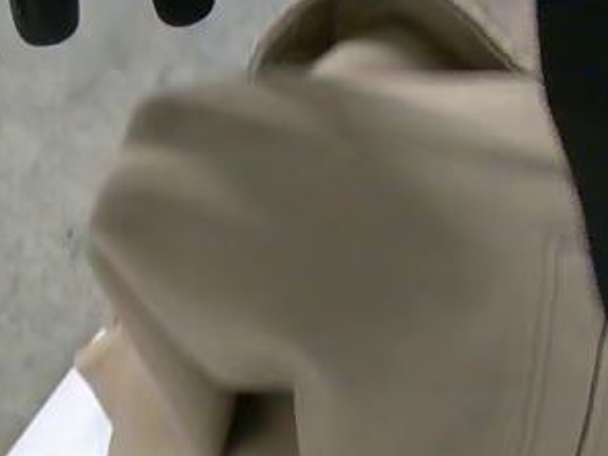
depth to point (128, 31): 82 cm.
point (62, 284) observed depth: 71 cm.
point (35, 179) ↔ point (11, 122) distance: 6 cm.
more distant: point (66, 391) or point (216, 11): Point (216, 11).
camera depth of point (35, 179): 72 cm.
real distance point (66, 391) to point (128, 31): 37 cm.
